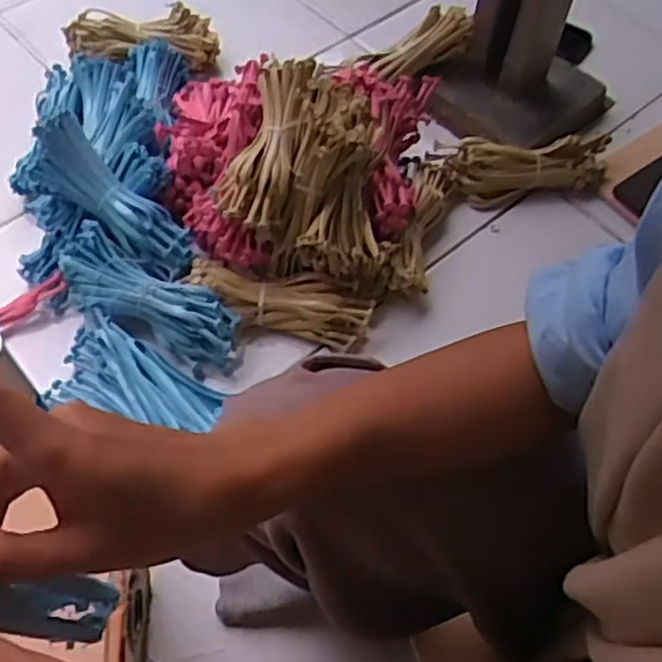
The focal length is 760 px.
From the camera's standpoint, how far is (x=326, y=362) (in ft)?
1.395

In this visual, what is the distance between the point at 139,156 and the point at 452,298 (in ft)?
1.341

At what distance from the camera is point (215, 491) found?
0.287 m

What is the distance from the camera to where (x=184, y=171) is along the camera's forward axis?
35.55 inches

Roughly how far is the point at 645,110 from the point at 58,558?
102.1 centimetres

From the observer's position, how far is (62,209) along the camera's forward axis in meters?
0.872

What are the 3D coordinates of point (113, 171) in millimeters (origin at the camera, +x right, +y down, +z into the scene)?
(-253, -186, 885)

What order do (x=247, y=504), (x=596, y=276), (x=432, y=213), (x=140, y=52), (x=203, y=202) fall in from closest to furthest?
(x=247, y=504), (x=596, y=276), (x=203, y=202), (x=432, y=213), (x=140, y=52)

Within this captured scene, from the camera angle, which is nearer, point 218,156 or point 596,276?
point 596,276

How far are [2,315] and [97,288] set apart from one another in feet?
0.398

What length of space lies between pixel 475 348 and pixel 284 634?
1.465 ft

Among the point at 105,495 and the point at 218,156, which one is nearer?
the point at 105,495

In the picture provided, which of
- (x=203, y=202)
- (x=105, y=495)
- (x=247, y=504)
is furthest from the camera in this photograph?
(x=203, y=202)

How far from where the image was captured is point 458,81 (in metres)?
1.019

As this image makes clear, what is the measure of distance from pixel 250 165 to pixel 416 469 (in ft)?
1.745

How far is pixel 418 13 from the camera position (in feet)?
3.839

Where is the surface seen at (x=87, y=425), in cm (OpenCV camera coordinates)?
(-8.5, 3.3, 26.6)

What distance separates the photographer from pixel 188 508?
0.919 feet

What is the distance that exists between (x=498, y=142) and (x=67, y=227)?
1.753 ft

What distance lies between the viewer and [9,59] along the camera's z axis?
113.7 cm

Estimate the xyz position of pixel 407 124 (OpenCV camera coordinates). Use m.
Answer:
(0.095, -0.258, 0.942)

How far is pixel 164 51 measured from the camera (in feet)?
3.330

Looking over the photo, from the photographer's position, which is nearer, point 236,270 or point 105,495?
point 105,495
